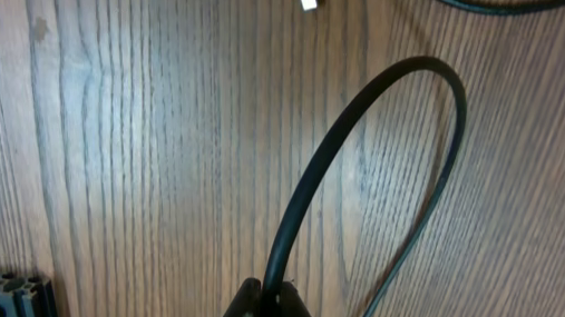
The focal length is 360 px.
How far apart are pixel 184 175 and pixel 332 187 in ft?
0.28

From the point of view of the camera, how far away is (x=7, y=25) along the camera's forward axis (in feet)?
0.64

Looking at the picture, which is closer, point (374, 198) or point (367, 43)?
point (367, 43)

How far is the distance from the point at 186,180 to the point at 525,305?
21.4 centimetres

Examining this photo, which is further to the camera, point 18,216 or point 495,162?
point 18,216

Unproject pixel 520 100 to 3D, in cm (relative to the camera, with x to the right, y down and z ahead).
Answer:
(11.6, -2.8, 17.9)

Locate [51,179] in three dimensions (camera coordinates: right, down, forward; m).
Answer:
(-0.146, 0.013, 0.222)

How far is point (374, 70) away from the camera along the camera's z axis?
0.18m

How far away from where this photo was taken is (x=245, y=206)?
0.21 meters

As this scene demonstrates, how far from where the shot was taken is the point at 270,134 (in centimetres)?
19.7

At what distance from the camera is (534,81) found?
17.5 cm

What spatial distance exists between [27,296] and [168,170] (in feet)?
0.45

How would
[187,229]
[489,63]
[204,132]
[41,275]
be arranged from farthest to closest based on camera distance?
[41,275]
[187,229]
[204,132]
[489,63]

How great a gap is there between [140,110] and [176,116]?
21 millimetres

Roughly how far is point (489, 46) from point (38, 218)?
0.28 m

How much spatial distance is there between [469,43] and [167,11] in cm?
14.8

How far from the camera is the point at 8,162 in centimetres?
22.2

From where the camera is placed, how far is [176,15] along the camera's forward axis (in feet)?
0.60

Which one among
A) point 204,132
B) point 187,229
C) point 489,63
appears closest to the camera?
point 489,63

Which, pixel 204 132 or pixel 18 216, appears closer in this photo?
pixel 204 132

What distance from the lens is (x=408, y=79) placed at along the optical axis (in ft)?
0.59

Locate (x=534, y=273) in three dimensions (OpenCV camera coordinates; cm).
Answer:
(14.4, 6.6, 20.7)

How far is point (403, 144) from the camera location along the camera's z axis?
0.628ft
